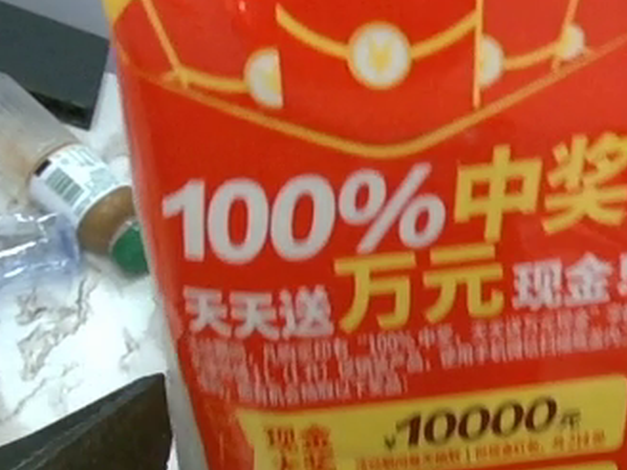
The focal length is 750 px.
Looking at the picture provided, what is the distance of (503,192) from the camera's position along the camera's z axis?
0.068m

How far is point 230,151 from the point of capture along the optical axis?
0.064 m

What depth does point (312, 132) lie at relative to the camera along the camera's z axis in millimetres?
64

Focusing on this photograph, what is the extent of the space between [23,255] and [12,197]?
0.180ft

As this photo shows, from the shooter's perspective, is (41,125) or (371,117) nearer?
(371,117)

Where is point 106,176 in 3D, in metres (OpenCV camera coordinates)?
(-0.139, -0.038, 0.544)

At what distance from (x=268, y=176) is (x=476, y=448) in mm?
38

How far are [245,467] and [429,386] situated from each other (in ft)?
0.069

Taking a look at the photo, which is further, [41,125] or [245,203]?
[41,125]

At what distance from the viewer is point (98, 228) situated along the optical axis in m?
0.532

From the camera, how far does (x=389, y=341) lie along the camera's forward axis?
0.072 metres

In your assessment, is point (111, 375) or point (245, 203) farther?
point (111, 375)

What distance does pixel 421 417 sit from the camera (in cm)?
7.7

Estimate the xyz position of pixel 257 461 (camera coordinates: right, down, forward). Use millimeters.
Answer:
(-6, 24, 78)

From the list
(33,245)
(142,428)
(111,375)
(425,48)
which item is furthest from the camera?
(33,245)

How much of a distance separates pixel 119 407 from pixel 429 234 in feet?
0.264

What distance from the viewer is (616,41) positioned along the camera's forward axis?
6.3 cm

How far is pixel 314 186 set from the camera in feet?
0.214

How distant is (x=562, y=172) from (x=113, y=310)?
0.493 metres

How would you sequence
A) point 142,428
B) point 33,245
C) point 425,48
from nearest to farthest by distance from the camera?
point 425,48
point 142,428
point 33,245

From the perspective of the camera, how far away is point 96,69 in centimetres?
66.8

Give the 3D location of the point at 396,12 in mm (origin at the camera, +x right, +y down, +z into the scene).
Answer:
(7, -18, 61)

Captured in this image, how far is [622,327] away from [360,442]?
0.097 feet
